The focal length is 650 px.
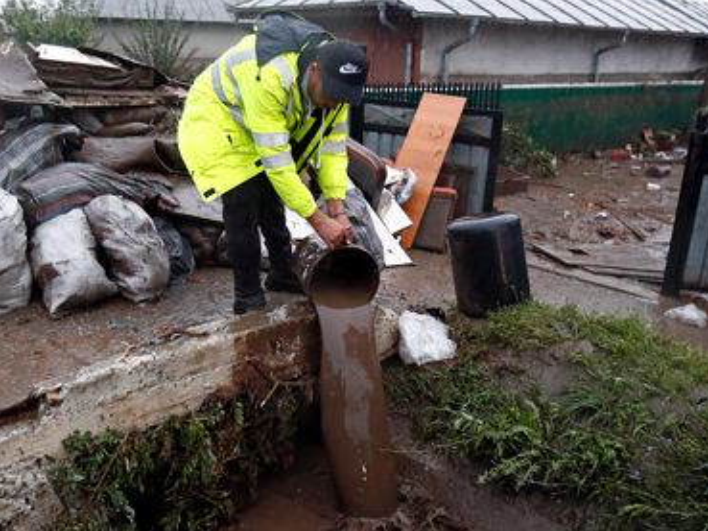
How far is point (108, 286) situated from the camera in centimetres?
385

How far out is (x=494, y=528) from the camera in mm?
3152

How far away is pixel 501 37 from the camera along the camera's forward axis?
447 inches

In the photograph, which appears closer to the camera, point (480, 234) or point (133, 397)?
point (133, 397)

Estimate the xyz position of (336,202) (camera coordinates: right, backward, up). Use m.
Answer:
(-0.09, -3.39, 0.33)

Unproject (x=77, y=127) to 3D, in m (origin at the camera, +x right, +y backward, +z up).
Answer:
(-2.13, -4.91, 1.07)

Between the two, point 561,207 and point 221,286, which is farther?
point 561,207

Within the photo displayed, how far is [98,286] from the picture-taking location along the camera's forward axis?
380cm

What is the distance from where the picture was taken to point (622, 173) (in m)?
11.1

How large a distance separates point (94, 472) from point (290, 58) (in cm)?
193

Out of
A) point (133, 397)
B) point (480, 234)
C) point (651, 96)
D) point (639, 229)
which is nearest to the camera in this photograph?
point (133, 397)

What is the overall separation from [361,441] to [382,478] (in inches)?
7.9

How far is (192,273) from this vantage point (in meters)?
4.53

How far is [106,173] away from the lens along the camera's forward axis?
4329mm

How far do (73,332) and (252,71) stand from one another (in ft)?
5.89

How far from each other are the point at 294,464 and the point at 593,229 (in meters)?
5.23

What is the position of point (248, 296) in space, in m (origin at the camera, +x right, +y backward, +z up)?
(-0.58, -3.55, -0.17)

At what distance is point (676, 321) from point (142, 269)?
3772 mm

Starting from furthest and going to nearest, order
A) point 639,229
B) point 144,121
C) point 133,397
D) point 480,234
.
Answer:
point 639,229, point 144,121, point 480,234, point 133,397

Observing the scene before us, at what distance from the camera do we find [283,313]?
3359 mm

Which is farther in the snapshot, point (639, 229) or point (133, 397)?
point (639, 229)

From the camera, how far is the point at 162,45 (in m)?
10.9

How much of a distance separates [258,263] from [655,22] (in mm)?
14694
